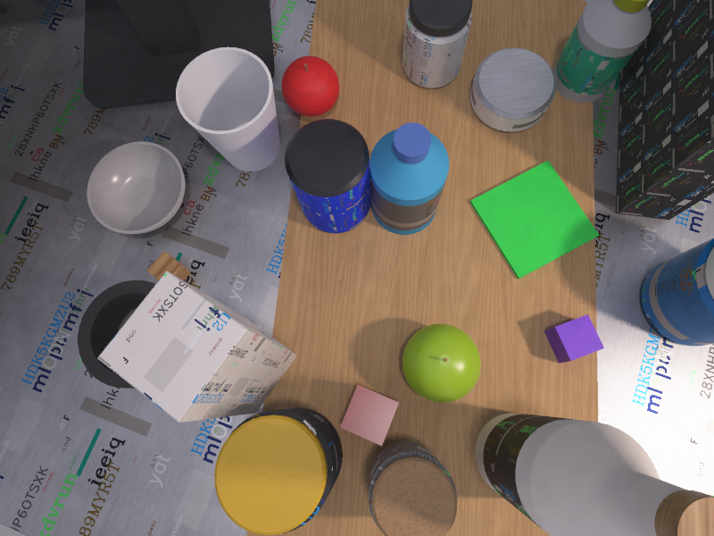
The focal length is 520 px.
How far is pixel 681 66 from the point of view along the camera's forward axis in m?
0.44

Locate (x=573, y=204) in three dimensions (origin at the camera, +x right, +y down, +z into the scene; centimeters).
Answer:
(22.4, -6.6, 54.0)

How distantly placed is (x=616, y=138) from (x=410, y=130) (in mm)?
278

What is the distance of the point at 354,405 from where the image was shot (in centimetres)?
46.6

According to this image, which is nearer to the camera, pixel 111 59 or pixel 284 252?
pixel 284 252

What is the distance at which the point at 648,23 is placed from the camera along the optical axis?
0.48 m

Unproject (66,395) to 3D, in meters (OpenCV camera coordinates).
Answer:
(-0.290, 0.127, 0.519)

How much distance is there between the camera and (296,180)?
1.465 ft

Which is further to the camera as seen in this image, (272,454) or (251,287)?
(251,287)

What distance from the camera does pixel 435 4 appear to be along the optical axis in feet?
1.62

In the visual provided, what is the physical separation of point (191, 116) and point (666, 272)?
463mm

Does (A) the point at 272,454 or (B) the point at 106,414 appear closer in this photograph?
(A) the point at 272,454

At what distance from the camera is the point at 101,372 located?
0.47 metres

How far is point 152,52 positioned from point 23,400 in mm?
397

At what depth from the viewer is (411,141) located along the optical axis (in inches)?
16.34

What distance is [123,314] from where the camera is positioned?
20.89 inches

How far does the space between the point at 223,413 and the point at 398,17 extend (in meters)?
0.48
